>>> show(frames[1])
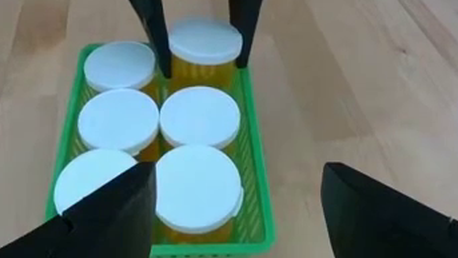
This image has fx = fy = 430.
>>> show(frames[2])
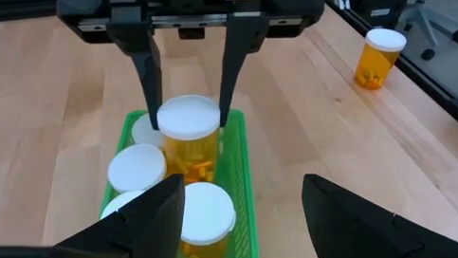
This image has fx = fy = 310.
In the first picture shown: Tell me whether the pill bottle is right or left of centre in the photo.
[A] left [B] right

A

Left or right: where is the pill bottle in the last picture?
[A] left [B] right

B

